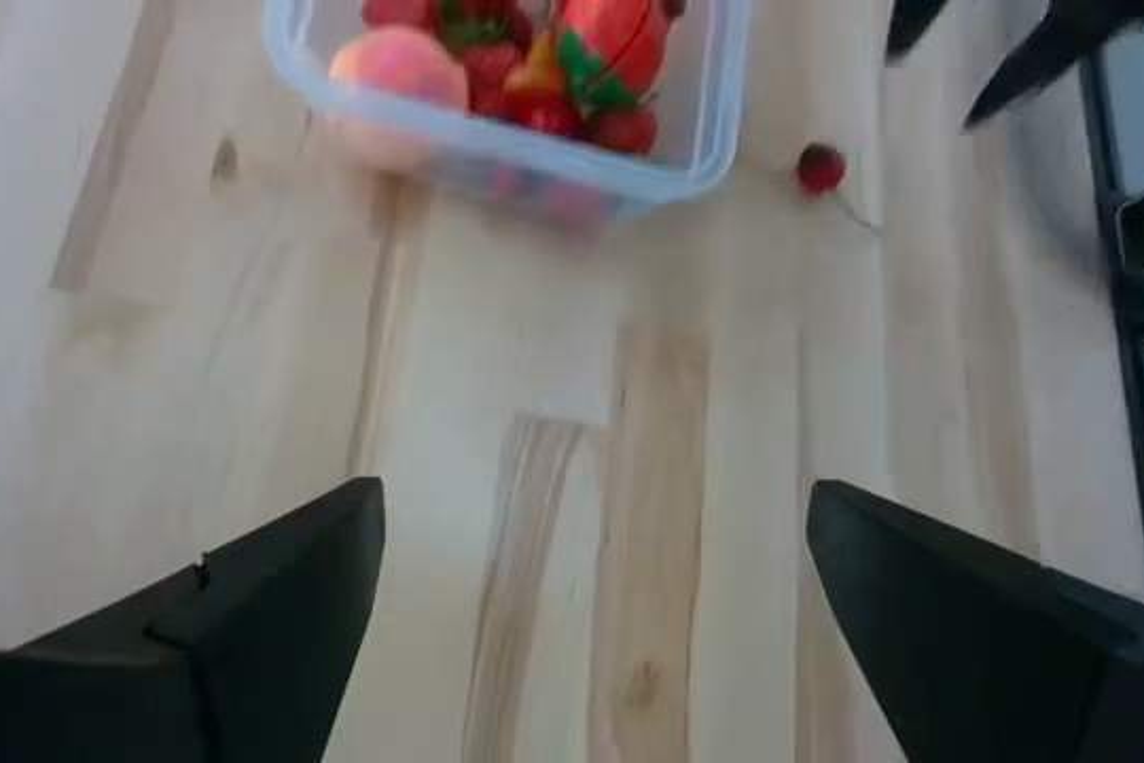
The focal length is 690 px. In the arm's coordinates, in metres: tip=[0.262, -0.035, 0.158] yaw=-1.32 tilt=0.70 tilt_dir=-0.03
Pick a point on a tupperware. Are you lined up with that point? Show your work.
Tupperware: at (513, 96)
Going straight down, the gripper lands at: (471, 570)
Gap right in the picture ≈ 0.006 m
Gap up in the picture ≈ 0.181 m
Picture right, in the arm's axes = (cos(yaw), sin(yaw)) = (cos(-1.32), sin(-1.32)) = (0.248, -0.969)
Picture up, in the arm's axes = (-sin(yaw), cos(yaw)) = (0.969, 0.248)
Move = gap right × picture right + gap up × picture up = 0.006 × (0.248, -0.969) + 0.181 × (0.969, 0.248) = (0.177, 0.039) m
New position = tip + move = (0.262, -0.035) + (0.177, 0.039) = (0.439, 0.004) m
Distance to move = √(0.177² + 0.039²) = 0.181 m
Lined up (within 0.02 m)? 0.181 ≥ 0.02, so no
